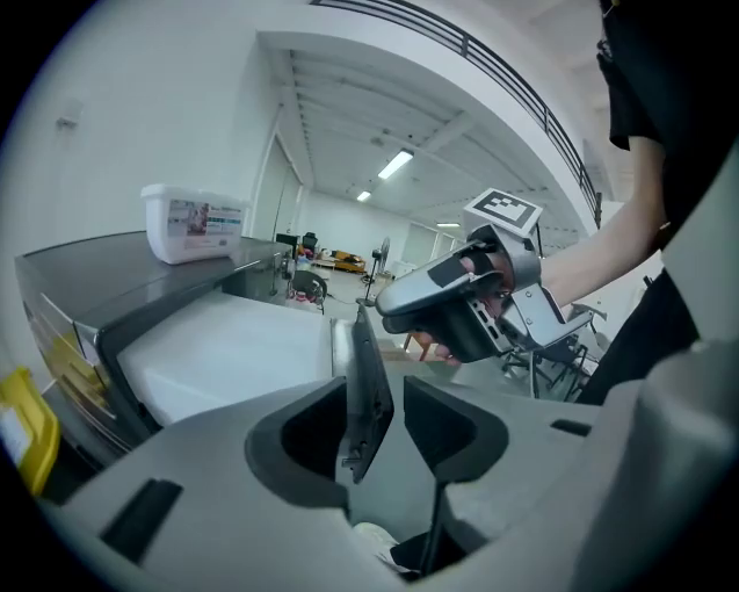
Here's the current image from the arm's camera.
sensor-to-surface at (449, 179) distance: 2.77 meters.
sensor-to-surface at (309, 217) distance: 4.61 meters.
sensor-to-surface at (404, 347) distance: 1.90 meters.
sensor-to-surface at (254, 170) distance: 1.45 meters.
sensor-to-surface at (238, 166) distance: 1.13 meters.
